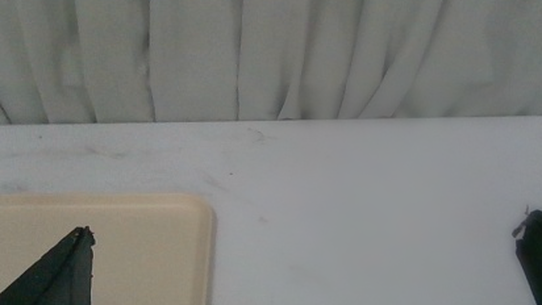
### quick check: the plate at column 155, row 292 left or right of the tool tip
left

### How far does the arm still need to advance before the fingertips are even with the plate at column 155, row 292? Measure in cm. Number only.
20.9

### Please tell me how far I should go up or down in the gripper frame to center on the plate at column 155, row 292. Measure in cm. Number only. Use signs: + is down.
25.8

